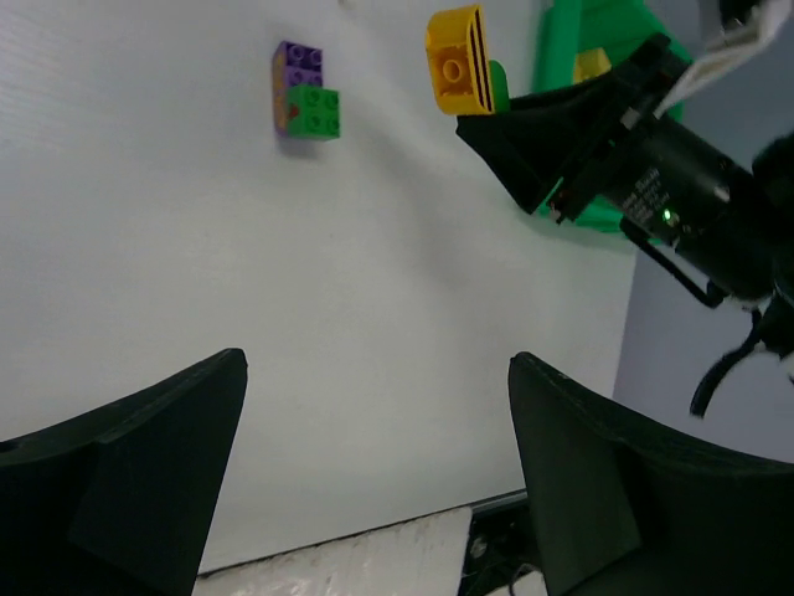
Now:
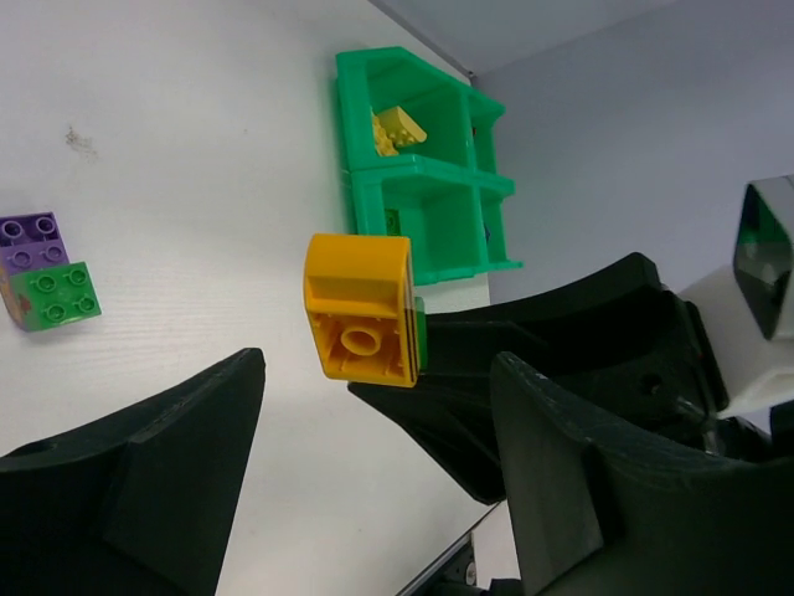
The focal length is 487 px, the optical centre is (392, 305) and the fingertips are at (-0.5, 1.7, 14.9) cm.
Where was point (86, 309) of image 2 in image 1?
[333, 128]
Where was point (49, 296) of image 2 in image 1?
[312, 108]
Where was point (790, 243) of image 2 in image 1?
out of view
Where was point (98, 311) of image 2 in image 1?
[338, 134]
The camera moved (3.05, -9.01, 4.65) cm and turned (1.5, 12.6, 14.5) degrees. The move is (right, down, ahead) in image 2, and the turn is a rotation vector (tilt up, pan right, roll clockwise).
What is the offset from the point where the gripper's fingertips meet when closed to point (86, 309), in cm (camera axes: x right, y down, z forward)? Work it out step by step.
Match in image 1: (333, 128)
Lens distortion: small
Without the rotation = (333, 128) rotated by (-1.5, -12.6, -14.5) degrees = (177, 167)
Disparity in y = 167 − 309 = -142 px
Pixels from centre = 167 − 305 = -138 px
Depth = (focal length × move down − pixels from centre × move ahead) / disparity = (487 × (-9.01) − (-138) × 4.65) / (-142) = (-4387.87 − (-641.7)) / (-142) = -3746.17 / (-142) = 26.4 cm
Right of the camera ≈ -16.8 cm
Down from the camera ≈ 0.2 cm
Offset = (right, down, depth) − fingertips = (-16.8, 0.2, 26.4) − (-0.5, 1.7, 14.9) = (-16.3, -1.5, 11.5) cm
Between the fingers? no
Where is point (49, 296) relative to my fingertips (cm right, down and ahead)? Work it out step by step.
Match in image 1: (312, 108)
Lens distortion: small
Without the rotation = (312, 108) rotated by (-1.5, -12.6, -14.5) degrees = (149, 150)
Disparity in y = 150 − 296 = -146 px
Pixels from centre = 150 − 305 = -155 px
Depth = (focal length × move down − pixels from centre × move ahead) / disparity = (487 × (-9.01) − (-155) × 4.65) / (-146) = (-4387.87 − (-720.75)) / (-146) = -3667.12 / (-146) = 25.1 cm
Right of the camera ≈ -18.0 cm
Down from the camera ≈ -0.5 cm
Offset = (right, down, depth) − fingertips = (-18.0, -0.5, 25.1) − (-0.5, 1.7, 14.9) = (-17.5, -2.2, 10.2) cm
Between the fingers? no
